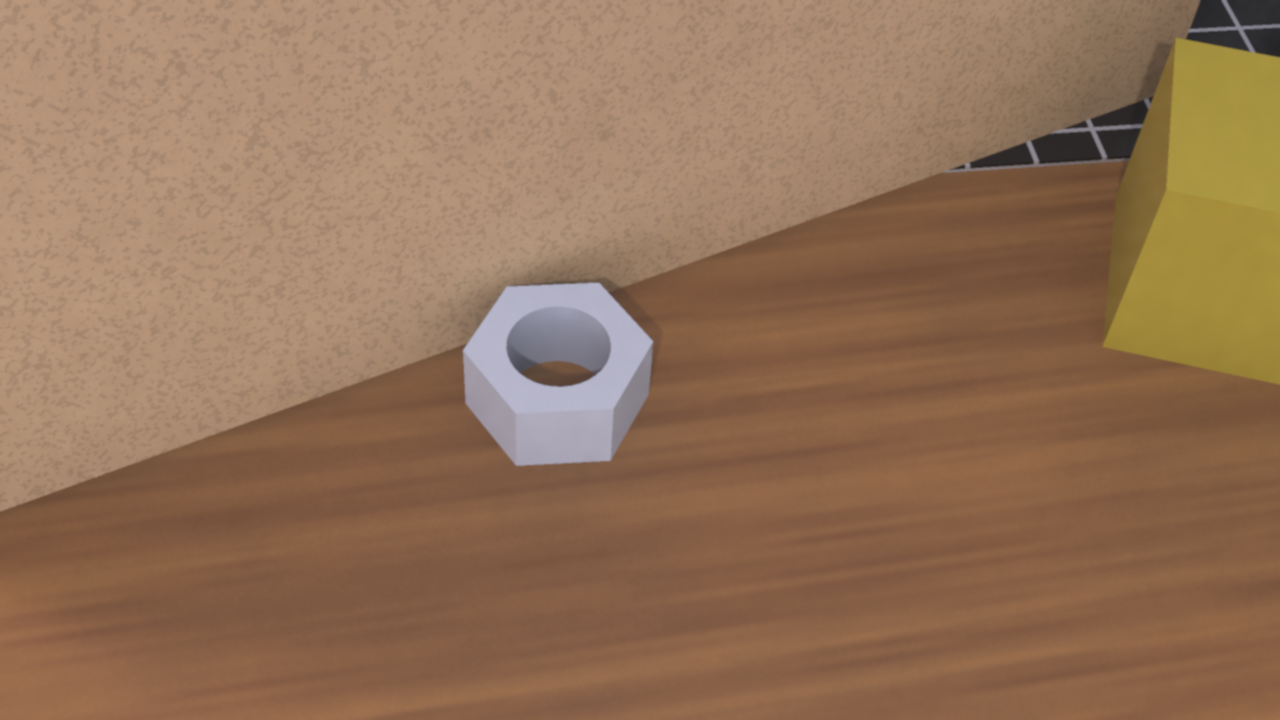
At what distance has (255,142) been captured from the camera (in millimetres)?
281

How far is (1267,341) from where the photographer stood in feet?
1.129

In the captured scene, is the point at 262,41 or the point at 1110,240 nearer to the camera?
the point at 262,41

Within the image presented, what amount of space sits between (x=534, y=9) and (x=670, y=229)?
2.96 inches

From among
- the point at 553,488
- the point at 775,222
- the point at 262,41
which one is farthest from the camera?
the point at 775,222

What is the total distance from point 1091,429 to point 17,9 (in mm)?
217

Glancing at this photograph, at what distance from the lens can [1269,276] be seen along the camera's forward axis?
33.1cm

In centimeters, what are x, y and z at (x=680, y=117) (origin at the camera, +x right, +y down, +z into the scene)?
(0.8, -4.7, 32.8)

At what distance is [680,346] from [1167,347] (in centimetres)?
10.2

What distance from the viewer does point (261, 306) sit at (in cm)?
30.9

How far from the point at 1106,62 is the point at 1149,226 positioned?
70mm

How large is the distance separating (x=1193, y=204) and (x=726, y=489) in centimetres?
10.5

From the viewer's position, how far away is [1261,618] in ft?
1.036

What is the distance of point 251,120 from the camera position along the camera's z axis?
0.908 ft

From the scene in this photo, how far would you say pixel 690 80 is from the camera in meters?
0.322

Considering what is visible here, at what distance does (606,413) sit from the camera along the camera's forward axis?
31.9 cm

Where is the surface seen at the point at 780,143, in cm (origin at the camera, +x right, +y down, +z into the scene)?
(2.9, -4.5, 34.9)

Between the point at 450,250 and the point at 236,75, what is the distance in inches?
2.61

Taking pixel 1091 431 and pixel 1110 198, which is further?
pixel 1110 198

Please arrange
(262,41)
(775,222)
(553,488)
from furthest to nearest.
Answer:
(775,222), (553,488), (262,41)

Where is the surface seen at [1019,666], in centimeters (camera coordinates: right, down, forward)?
(6.9, 5.6, 30.7)

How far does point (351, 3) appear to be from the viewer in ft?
0.884
